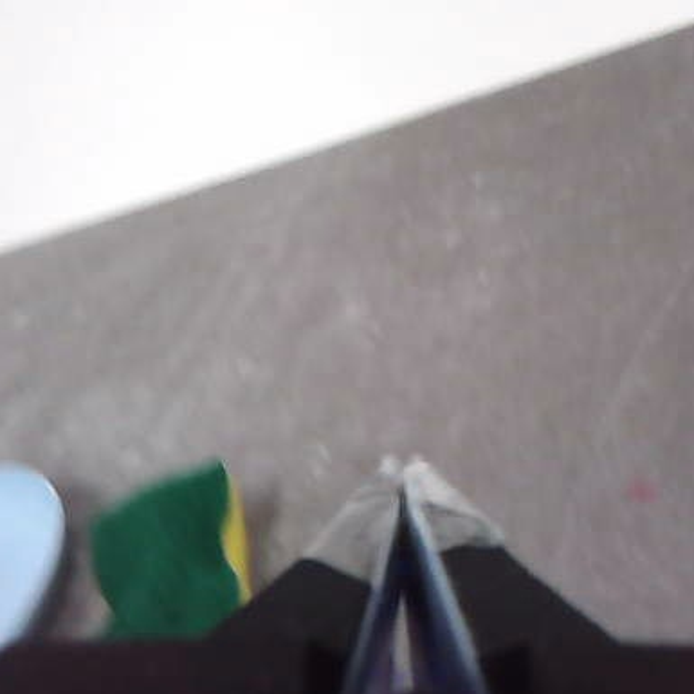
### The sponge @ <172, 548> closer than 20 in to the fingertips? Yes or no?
yes

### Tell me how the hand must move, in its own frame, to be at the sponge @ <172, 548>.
3.7 in to the left, 5.2 in down, 6.4 in forward

